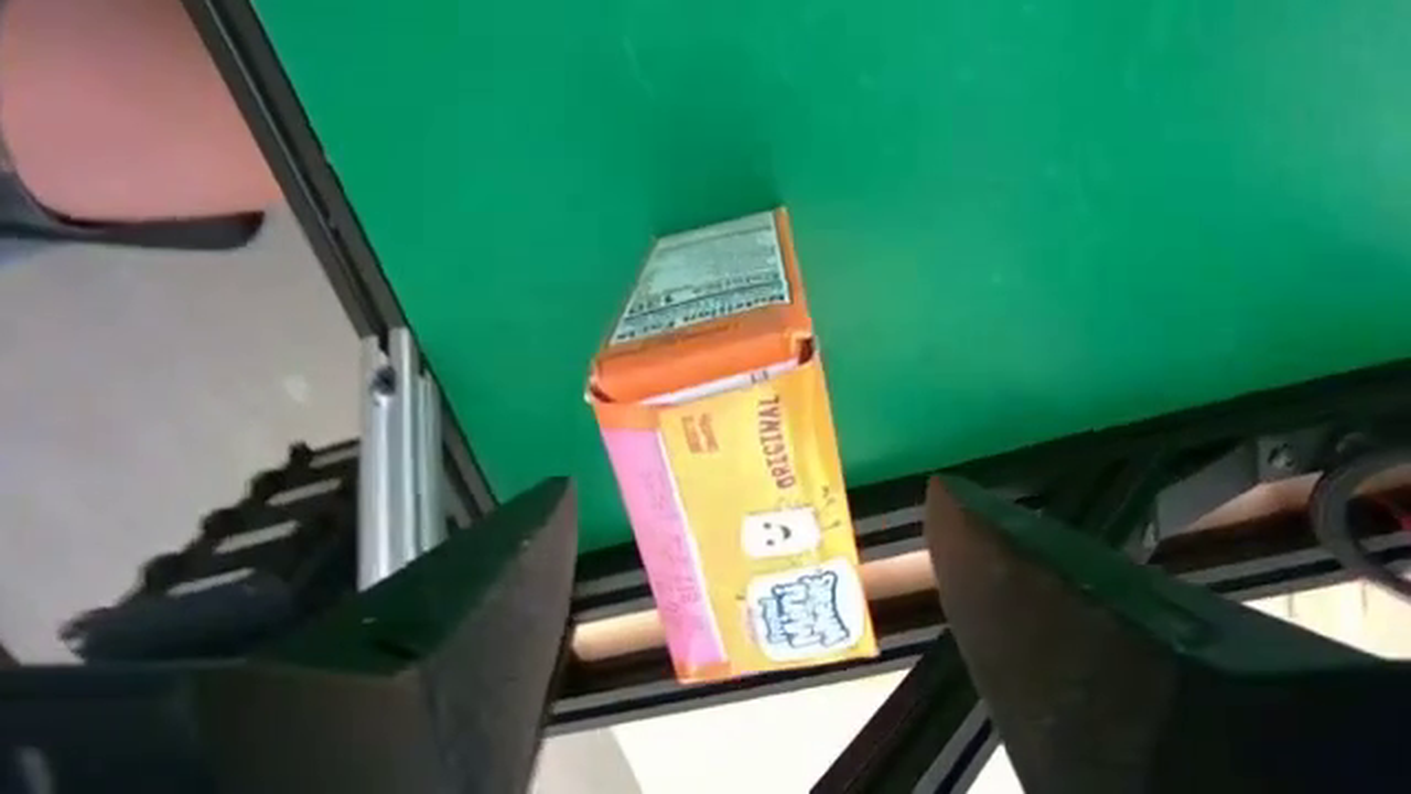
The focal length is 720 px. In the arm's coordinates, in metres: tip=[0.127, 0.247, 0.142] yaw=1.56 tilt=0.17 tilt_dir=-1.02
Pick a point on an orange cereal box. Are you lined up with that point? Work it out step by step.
Orange cereal box: pixel (728, 497)
Spot straight below the gripper: (778, 464)
Error right in the image ≈ -0.009 m
Error up in the image ≈ -0.007 m
Image right, in the arm's axes = (cos(yaw), sin(yaw)) = (cos(1.56), sin(1.56)) = (0.011, 1.000)
Image up, in the arm's axes = (-sin(yaw), cos(yaw)) = (-1.000, 0.011)
Move = error right * image right + error up * image up = -0.009 * (0.011, 1.000) + (-0.007) * (-1.000, 0.011) = (0.007, -0.009) m
New position = tip + move = (0.127, 0.247) + (0.007, -0.009) = (0.134, 0.238) m
Length of the move = sqrt(0.007^2 + (-0.009)^2) = 0.011 m
Lined up (within 0.02 m)? 0.011 < 0.02, so yes
